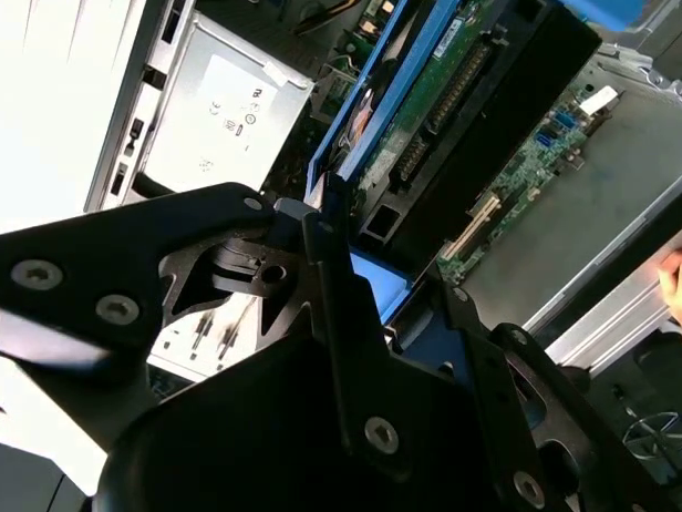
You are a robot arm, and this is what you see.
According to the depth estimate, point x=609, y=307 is 55 cm from the camera.
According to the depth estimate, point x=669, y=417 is 167 cm from the camera.
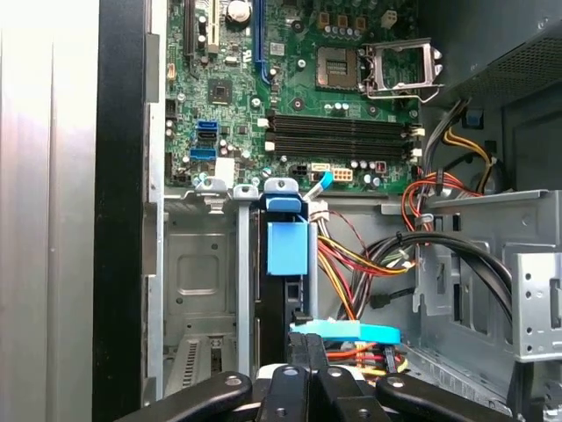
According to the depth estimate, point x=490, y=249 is 25 cm from the camera.
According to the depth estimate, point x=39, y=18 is 30 cm from the camera.
